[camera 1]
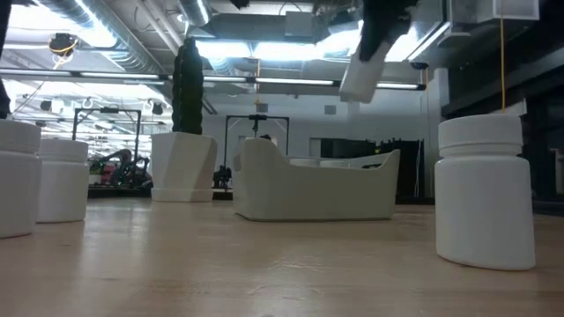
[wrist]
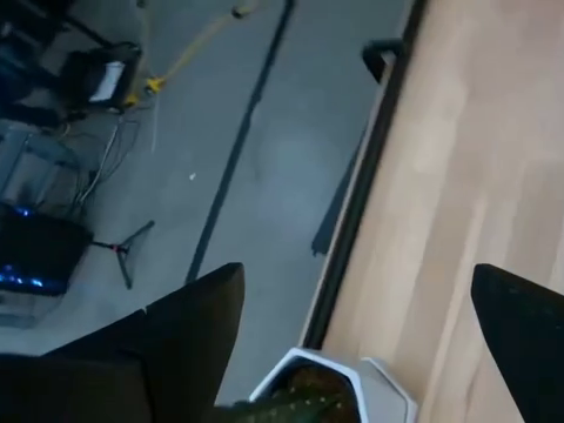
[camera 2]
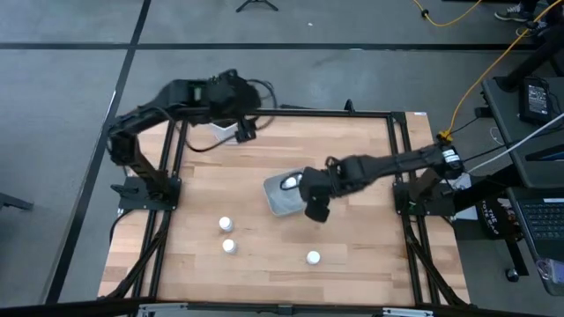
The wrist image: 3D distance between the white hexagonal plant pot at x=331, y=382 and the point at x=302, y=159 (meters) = 1.50
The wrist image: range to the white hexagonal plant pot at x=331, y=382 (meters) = 0.36
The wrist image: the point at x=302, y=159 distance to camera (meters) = 1.80
